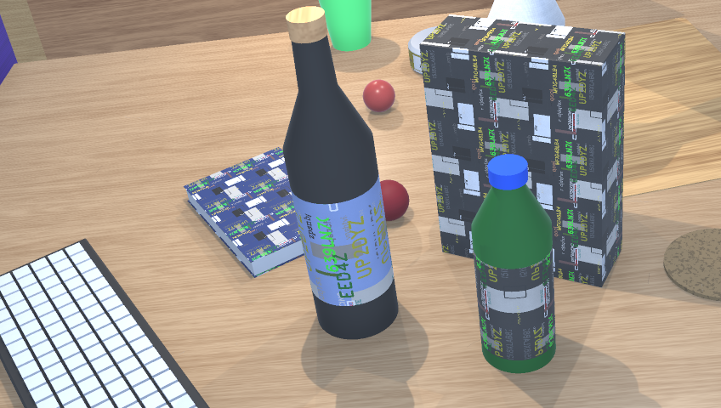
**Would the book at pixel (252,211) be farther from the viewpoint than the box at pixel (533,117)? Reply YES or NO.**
YES.

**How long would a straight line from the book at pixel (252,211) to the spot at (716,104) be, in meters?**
Somewhere around 0.54 metres.

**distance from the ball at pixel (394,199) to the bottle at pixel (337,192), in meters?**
approx 0.21 metres

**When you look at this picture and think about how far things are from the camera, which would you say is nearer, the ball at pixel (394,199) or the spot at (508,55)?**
The spot at (508,55) is in front.

